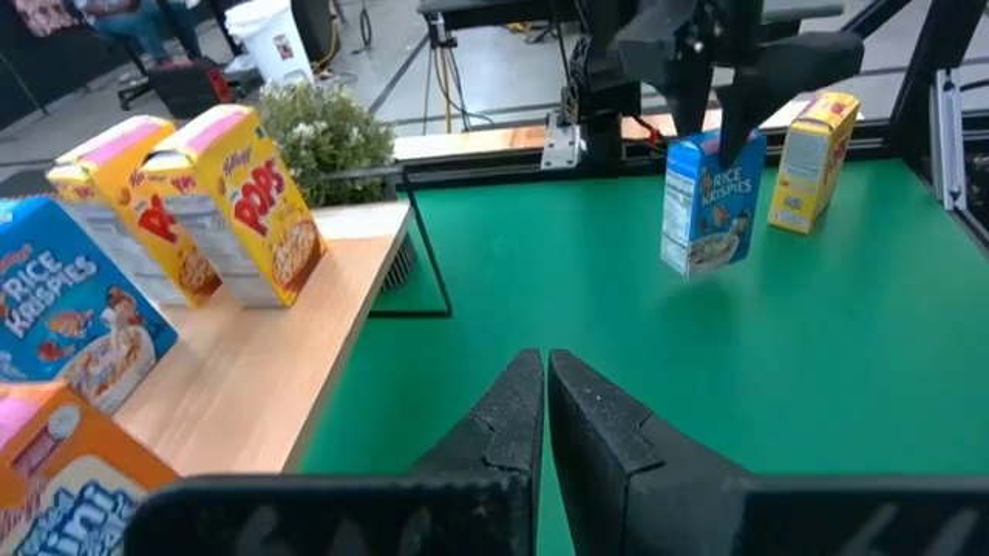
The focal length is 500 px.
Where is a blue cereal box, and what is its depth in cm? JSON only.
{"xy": [713, 192], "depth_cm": 42.4}
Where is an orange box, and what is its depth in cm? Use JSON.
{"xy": [235, 201], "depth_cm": 31.9}
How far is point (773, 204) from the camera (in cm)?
54.0
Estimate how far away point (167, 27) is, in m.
3.692
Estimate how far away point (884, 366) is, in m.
0.405
